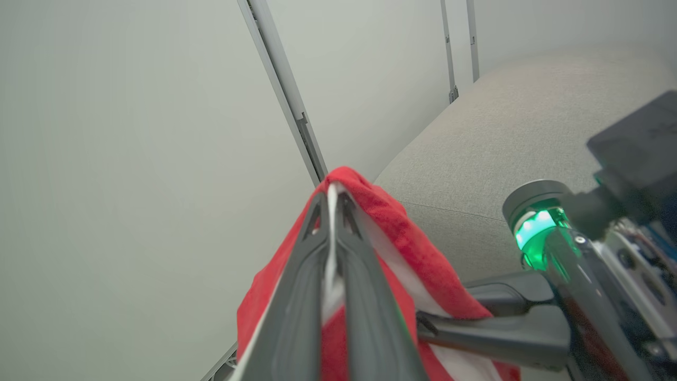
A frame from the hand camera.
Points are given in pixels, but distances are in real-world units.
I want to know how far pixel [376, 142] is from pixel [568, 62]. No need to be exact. 0.66 m
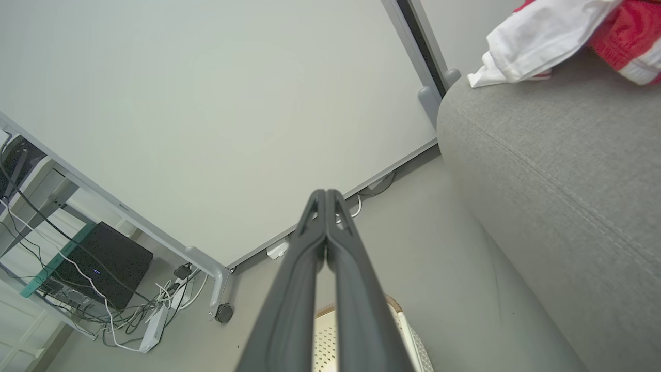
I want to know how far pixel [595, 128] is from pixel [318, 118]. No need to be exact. 0.59 m
